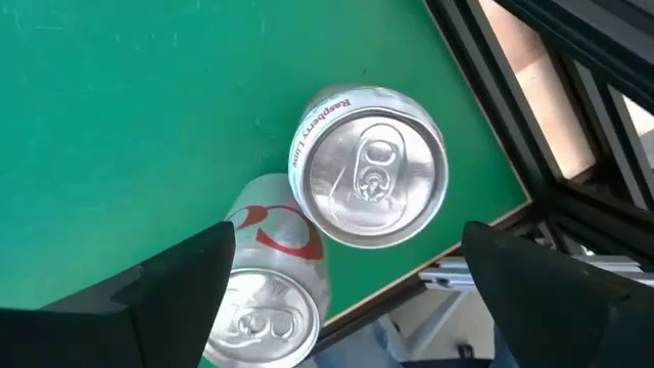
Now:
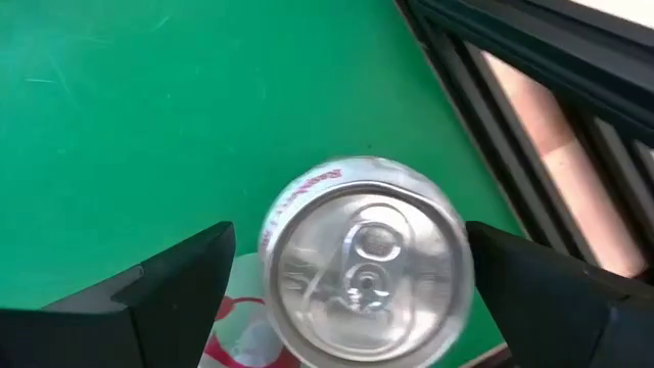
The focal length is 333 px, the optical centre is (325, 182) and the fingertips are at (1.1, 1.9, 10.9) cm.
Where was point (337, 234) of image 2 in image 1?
[350, 148]
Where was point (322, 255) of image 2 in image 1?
[340, 164]
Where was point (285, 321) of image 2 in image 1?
[316, 212]
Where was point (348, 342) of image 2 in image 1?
[362, 223]
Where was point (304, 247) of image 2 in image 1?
[326, 160]
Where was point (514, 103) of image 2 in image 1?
[492, 26]
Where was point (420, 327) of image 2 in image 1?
[411, 209]
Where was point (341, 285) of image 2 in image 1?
[355, 184]
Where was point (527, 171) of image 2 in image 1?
[502, 87]
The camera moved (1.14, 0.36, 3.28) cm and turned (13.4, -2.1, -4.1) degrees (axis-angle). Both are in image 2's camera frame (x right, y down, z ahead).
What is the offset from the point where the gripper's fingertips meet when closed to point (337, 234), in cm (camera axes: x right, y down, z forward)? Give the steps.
Match in image 1: (350, 148)
Lens distortion: small
With the camera's turn undone = (350, 148) rotated by (-13.4, 2.1, 4.1) degrees = (362, 229)
Disparity in x = 362 - 337 = 25 px
Pixels from centre = 362 - 325 = 37 px
Depth = (focal length * move right - pixels from centre * move ahead) / disparity = (333 * 1.14 - 37 * 3.28) / 25 = (379.62 - 121.36) / 25 = 258.26 / 25 = 10.3 cm
Right of the camera = (x - centre x) * depth / focal length = (337 - 325) * 10.3 / 333 = 0.4 cm
Down from the camera = (y - centre y) * depth / focal length = (234 - 182) * 10.3 / 333 = 1.6 cm
From the fingertips = (right, down, depth) - fingertips = (0.4, 1.6, 10.3) - (1.1, 1.9, 10.9) = (-0.7, -0.3, -0.6) cm
Between the fingers? yes
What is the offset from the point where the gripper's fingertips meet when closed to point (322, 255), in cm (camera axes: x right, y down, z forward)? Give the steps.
Match in image 1: (340, 164)
Lens distortion: small
With the camera's turn undone = (340, 164) rotated by (-13.4, 2.1, 4.1) degrees = (351, 244)
Disparity in x = 351 - 322 = 29 px
Pixels from centre = 351 - 325 = 26 px
Depth = (focal length * move right - pixels from centre * move ahead) / disparity = (333 * 1.14 - 26 * 3.28) / 29 = (379.62 - 85.28) / 29 = 294.34 / 29 = 10.1 cm
Right of the camera = (x - centre x) * depth / focal length = (322 - 325) * 10.1 / 333 = -0.1 cm
Down from the camera = (y - centre y) * depth / focal length = (255 - 182) * 10.1 / 333 = 2.2 cm
From the fingertips = (right, down, depth) - fingertips = (-0.1, 2.2, 10.1) - (1.1, 1.9, 10.9) = (-1.2, 0.3, -0.8) cm
Between the fingers? yes
